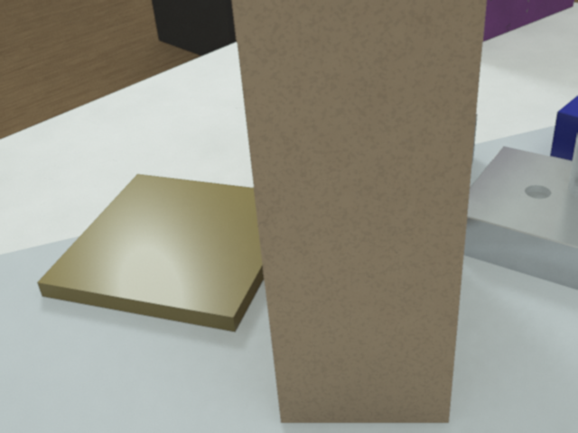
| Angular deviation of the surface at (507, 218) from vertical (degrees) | 90 deg |
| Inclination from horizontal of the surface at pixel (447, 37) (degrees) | 90 deg |
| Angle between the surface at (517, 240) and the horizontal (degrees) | 90 deg |
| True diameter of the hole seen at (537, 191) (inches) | 0.5 inches |
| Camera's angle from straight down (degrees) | 55 deg |
